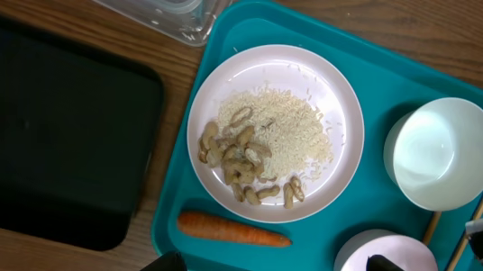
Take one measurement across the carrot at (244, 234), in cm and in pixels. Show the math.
Real span: about 12.5 cm
Edge pixels: (177, 220), (289, 244)
Span in the image = sqrt((289 - 177)^2 + (244 - 220)^2) = 115 px
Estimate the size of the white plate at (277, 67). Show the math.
Real span: about 18.7 cm
Edge pixels: (275, 45), (275, 221)
Span in the image = 221 - 45 = 176 px
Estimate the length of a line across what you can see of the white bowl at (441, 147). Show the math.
Real span: about 11.5 cm
Edge pixels: (420, 108), (467, 202)
Span in the image = sqrt((467 - 420)^2 + (202 - 108)^2) = 105 px
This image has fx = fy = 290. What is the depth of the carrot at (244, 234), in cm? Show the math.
Distance = focal length * real span / span in the image = 290 * 12.5 / 115 = 31.5 cm
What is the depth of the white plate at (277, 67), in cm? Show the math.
Distance = focal length * real span / span in the image = 290 * 18.7 / 176 = 30.8 cm
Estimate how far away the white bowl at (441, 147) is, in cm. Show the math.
Distance = focal length * real span / span in the image = 290 * 11.5 / 105 = 31.8 cm
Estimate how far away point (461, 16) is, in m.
0.331
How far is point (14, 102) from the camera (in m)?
0.288
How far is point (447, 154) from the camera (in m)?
0.349
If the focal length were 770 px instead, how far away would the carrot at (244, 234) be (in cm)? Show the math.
Distance = focal length * real span / span in the image = 770 * 12.5 / 115 = 83.7 cm
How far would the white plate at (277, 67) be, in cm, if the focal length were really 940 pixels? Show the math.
Distance = focal length * real span / span in the image = 940 * 18.7 / 176 = 99.9 cm
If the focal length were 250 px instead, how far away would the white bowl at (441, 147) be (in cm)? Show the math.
Distance = focal length * real span / span in the image = 250 * 11.5 / 105 = 27.4 cm
